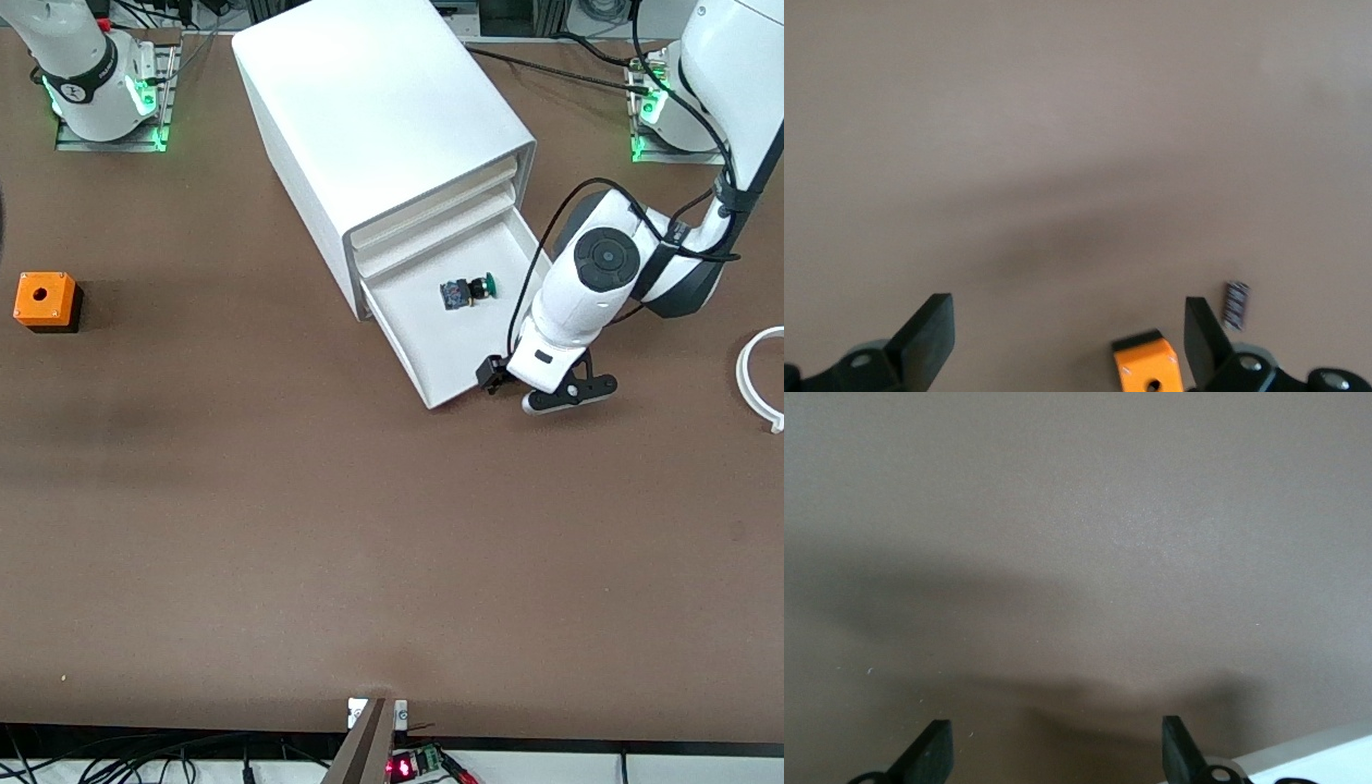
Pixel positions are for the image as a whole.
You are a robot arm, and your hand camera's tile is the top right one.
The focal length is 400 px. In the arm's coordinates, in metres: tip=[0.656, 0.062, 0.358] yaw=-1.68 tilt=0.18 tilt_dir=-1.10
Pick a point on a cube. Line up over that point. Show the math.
Cube: pixel (1146, 381)
Where the gripper would land: (1048, 203)
Offset right in the picture ≈ 0.117 m
Offset up in the picture ≈ -0.222 m
Picture right, in the arm's axes = (cos(yaw), sin(yaw)) = (cos(-1.68), sin(-1.68)) = (-0.109, -0.994)
Picture up, in the arm's axes = (-sin(yaw), cos(yaw)) = (0.994, -0.109)
Move = offset right * picture right + offset up * picture up = 0.117 * (-0.109, -0.994) + (-0.222) * (0.994, -0.109) = (-0.233, -0.092) m
New position = tip + move = (0.656, 0.062) + (-0.233, -0.092) = (0.423, -0.030) m
Distance to move = sqrt((-0.233)^2 + (-0.092)^2) = 0.251 m
Lined up to begin with (within 0.02 m)? 0.251 >= 0.02, so no
